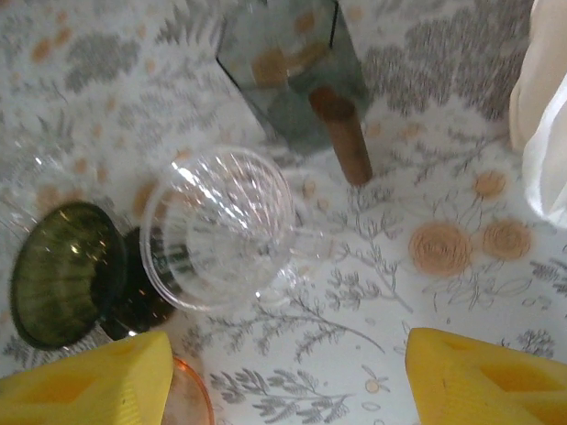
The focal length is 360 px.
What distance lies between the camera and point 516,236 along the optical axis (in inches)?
9.03

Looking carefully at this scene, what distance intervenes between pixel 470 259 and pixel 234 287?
166mm

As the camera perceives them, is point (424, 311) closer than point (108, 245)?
Yes

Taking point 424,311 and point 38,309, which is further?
point 38,309

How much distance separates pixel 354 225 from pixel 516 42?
180 mm

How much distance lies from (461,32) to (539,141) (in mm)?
130

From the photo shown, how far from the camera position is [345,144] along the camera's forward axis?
210 millimetres

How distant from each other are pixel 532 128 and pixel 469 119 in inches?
2.05

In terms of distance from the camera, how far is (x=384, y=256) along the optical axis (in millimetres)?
256

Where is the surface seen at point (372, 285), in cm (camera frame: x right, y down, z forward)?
(6.3, 5.2, 25.4)

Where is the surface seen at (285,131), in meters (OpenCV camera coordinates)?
(0.002, -0.060, 0.264)

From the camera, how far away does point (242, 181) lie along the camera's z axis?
24.4 cm

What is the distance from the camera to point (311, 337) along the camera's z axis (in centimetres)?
26.0

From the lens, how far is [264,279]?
0.904 ft

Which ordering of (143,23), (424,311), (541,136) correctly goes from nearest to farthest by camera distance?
1. (541,136)
2. (424,311)
3. (143,23)

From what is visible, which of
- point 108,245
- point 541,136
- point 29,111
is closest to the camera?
point 541,136

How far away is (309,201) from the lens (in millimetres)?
287

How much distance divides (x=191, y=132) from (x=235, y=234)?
0.128 meters

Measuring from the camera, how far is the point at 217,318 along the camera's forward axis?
0.291 meters

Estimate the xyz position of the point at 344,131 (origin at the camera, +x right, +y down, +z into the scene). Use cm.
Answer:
(3.4, -4.5, 19.9)

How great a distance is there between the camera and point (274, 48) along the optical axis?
0.217m

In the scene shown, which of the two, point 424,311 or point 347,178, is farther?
point 347,178

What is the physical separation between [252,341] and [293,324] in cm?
3.5
